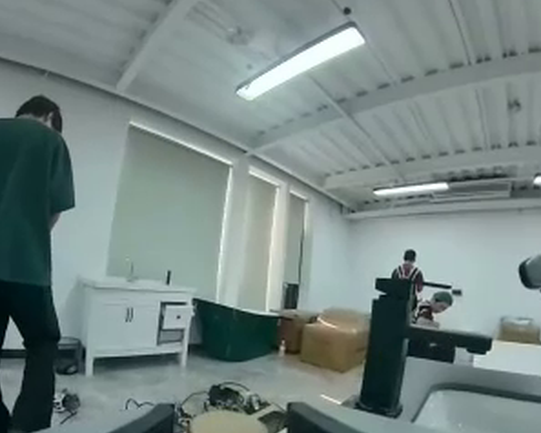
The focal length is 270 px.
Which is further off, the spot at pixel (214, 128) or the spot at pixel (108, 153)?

the spot at pixel (214, 128)

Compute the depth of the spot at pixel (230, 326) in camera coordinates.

approx. 2.66 meters

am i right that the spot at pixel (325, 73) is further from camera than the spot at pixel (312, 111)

no

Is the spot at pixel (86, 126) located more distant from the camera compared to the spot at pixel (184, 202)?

no

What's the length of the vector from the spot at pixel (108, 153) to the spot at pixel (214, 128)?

approx. 1.28 meters

